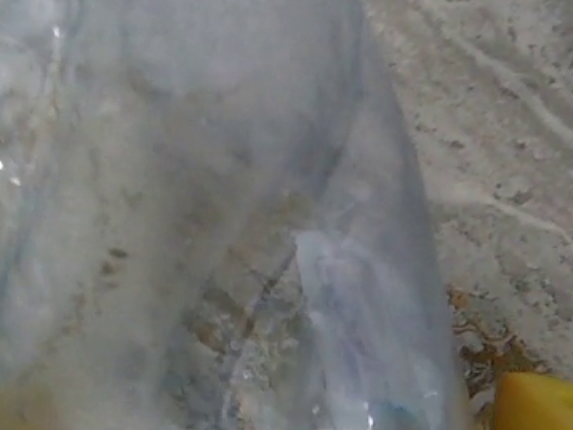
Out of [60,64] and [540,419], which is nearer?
[540,419]

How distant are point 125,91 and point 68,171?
0.057 ft

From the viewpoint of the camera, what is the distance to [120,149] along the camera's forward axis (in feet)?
0.348

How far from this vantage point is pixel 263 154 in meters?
0.104

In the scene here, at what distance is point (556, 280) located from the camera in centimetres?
10.4

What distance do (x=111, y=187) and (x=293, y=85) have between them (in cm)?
3.6

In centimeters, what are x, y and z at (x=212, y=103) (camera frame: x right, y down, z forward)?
(-1.3, -1.9, 10.4)

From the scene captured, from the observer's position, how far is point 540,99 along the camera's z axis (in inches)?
4.02

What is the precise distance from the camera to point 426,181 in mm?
104

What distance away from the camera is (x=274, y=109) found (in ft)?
0.338

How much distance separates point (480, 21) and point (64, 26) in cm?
7.0

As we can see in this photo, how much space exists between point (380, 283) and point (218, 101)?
40 millimetres

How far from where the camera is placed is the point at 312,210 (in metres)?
0.105

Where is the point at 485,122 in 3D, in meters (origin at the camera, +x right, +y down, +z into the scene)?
(0.033, -0.015, 0.103)

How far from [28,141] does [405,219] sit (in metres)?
0.067

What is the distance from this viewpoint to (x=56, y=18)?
10.5 centimetres

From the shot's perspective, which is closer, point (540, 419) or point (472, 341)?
point (540, 419)

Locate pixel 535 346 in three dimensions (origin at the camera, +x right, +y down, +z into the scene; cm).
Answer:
(4.1, 2.1, 10.5)

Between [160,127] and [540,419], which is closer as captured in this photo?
[540,419]

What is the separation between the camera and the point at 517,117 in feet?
0.336
